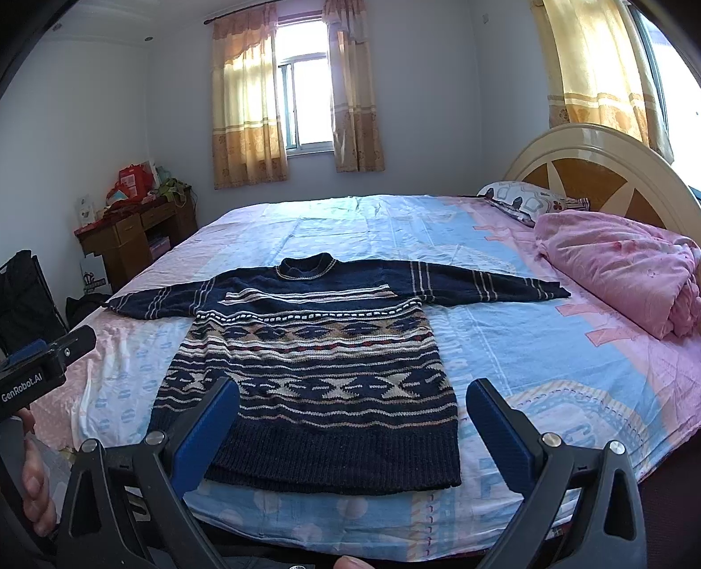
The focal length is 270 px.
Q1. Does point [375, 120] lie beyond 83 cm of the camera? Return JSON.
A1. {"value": true}

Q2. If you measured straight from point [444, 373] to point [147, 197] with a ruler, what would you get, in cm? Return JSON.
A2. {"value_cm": 250.7}

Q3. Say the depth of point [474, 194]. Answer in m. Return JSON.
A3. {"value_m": 2.272}

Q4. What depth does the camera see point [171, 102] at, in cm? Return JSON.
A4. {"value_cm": 189.7}

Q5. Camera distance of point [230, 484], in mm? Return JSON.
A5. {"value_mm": 214}

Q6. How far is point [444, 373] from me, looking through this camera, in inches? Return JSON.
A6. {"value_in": 12.8}

